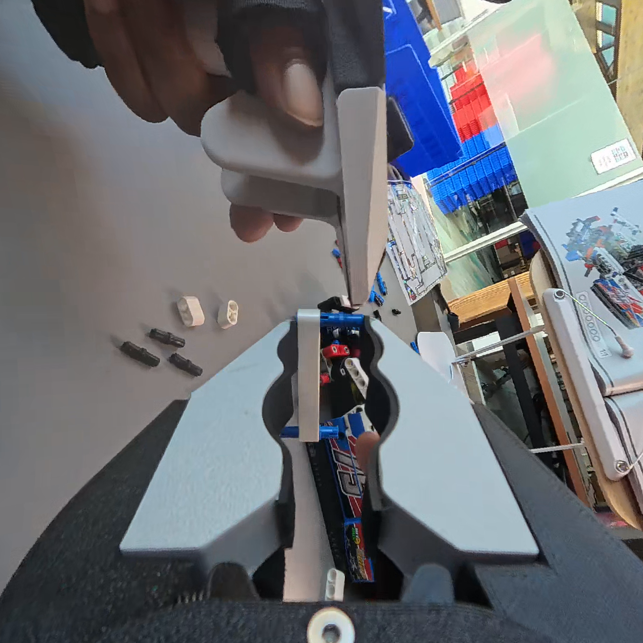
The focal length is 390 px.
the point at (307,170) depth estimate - 132 mm
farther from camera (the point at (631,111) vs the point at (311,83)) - the point at (631,111)
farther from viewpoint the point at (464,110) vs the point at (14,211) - the point at (464,110)
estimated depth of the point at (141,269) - 194 mm
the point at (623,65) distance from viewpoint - 4347 mm
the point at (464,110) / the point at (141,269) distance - 5724 mm
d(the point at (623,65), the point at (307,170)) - 5893 mm
